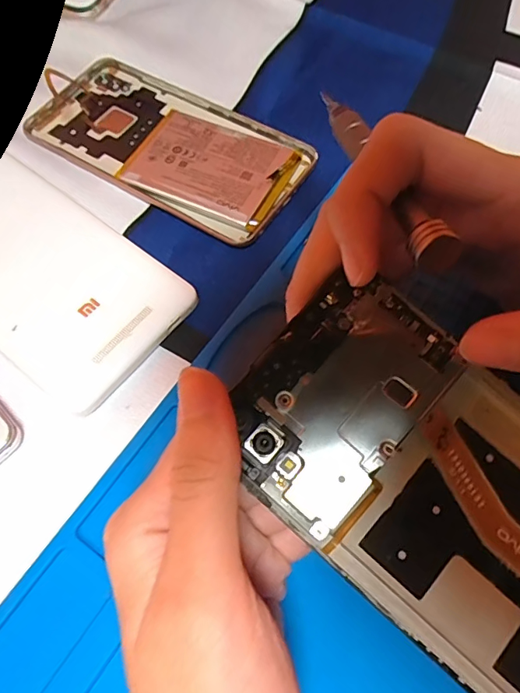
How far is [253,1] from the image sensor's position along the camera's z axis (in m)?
0.302

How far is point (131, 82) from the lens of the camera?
0.278m

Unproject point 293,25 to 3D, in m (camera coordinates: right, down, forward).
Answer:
(0.022, -0.204, 0.298)

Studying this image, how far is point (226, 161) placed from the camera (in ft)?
0.804

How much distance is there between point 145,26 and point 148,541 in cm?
32.0

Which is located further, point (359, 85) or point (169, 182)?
point (359, 85)

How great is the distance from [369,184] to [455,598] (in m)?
0.111

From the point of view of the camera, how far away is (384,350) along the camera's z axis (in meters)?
0.131

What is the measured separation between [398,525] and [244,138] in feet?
0.682

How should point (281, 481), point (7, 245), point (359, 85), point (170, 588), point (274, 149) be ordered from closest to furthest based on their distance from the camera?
point (170, 588) < point (281, 481) < point (7, 245) < point (274, 149) < point (359, 85)

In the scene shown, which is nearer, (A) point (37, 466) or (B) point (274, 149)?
(A) point (37, 466)

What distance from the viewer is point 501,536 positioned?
12.9cm

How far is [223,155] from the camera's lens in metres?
0.247

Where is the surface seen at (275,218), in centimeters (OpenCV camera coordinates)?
(0.8, -6.4, 23.3)

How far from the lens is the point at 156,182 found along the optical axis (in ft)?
0.783

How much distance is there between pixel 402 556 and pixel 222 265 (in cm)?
14.7

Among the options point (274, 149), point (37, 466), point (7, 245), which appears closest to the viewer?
point (37, 466)

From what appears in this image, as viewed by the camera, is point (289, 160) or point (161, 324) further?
point (289, 160)

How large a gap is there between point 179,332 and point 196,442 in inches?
3.89

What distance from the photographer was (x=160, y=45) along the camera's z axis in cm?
29.6

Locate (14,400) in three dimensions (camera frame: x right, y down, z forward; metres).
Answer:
(-0.098, 0.021, 0.186)

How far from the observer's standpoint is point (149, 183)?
23.9 cm

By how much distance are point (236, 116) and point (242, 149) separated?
1.01 inches
